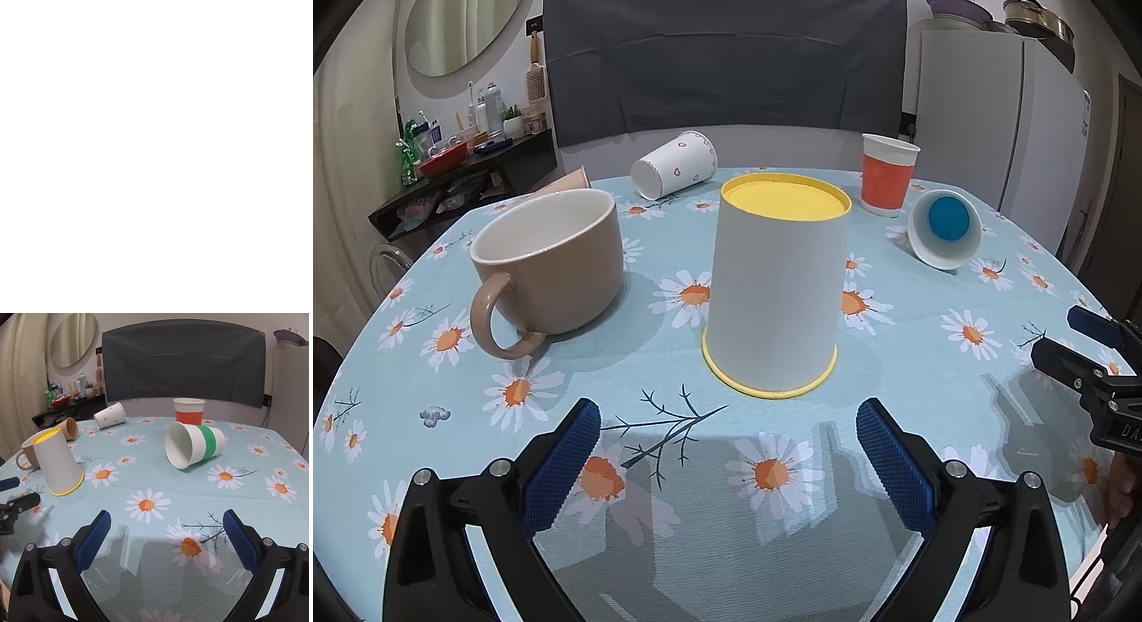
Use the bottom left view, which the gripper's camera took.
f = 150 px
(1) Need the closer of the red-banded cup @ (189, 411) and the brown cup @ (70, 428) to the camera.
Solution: The red-banded cup.
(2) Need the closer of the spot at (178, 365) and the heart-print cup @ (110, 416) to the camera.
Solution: The heart-print cup @ (110, 416).
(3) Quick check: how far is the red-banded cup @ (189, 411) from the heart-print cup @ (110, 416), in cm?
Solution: 25.2 cm.
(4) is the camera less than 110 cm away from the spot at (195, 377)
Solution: Yes.
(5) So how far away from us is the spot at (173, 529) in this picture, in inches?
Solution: 5.8 in.
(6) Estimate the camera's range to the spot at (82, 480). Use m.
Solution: 0.224 m.
